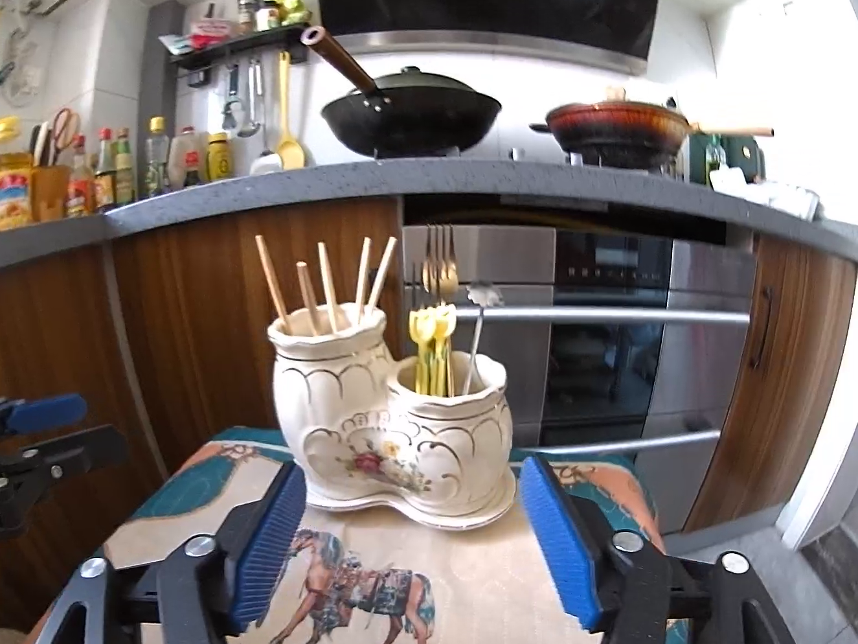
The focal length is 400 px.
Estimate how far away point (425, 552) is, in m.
0.26
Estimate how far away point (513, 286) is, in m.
0.51
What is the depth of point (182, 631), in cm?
4.7
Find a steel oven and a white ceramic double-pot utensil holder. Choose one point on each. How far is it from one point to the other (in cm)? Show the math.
Steel oven: pixel (618, 338), depth ≈ 53.0 cm
White ceramic double-pot utensil holder: pixel (366, 440), depth ≈ 26.2 cm
Difference across the image ≈ 34.0 cm
Depth difference = 53.0 − 26.2 = 26.8 cm
Straight-line distance = √(difference across the image² + depth difference²) = √(34.0² + 26.8²) = 43.3 cm
